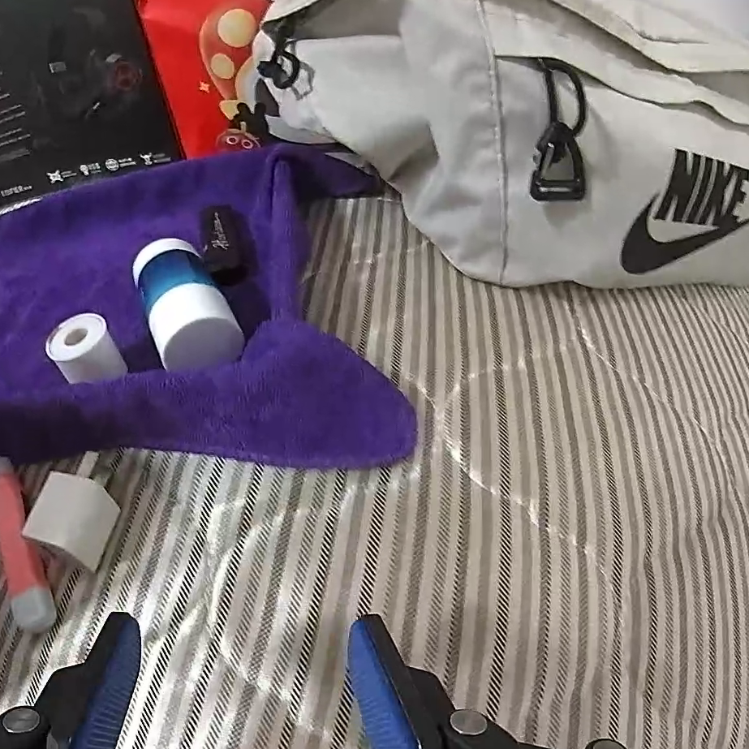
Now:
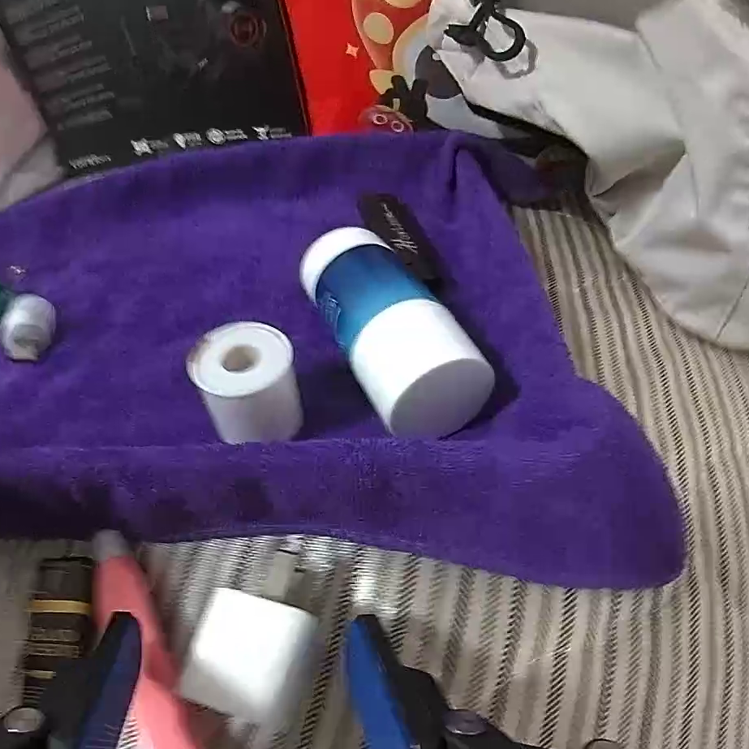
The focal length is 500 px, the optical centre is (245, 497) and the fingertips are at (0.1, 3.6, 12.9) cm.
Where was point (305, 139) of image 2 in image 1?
[172, 164]
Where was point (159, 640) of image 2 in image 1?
[21, 517]
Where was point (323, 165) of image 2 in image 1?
[178, 187]
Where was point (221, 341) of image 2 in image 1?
[66, 327]
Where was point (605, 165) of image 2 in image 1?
[378, 156]
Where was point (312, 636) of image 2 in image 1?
[101, 499]
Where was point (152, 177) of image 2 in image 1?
[50, 208]
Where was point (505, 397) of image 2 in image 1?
[252, 341]
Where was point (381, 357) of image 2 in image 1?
[159, 324]
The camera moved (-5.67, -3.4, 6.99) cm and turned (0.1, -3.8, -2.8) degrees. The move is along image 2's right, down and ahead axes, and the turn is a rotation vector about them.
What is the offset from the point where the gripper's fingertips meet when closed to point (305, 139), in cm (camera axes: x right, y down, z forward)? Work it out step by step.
In image 1: (172, 164)
Lens distortion: too large to triangulate
Depth: about 21.3 cm
Right of the camera: about 3.2 cm
Down from the camera: about -18.9 cm
Offset = (right, down, depth) - fingertips = (3.2, -18.9, 21.3) - (0.1, 3.6, 12.9) = (3.1, -22.5, 8.4) cm
Between the fingers? no
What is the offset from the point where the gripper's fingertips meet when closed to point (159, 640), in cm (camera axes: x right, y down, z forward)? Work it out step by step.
In image 1: (21, 517)
Lens distortion: noticeable, but triangulation still works here
Corrected for the turn = (21, 517) rotated by (-0.1, 3.8, 2.8) degrees = (59, 507)
Parallax in y = 507 - 640 = -133 px
Pixels from centre = 507 - 497 = 10 px
Depth = (focal length * move down - pixels from centre * move ahead) / parallax = (500 * (-3.4) - 10 * 6.99) / (-133) = (-1700 - 69.9) / (-133) = -1769.9 / (-133) = 13.3 cm
Right of the camera: about -2.4 cm
Down from the camera: about 4.0 cm
Offset = (right, down, depth) - fingertips = (-2.4, 4.0, 13.3) - (0.1, 3.6, 12.9) = (-2.5, 0.4, 0.4) cm
Between the fingers? maybe
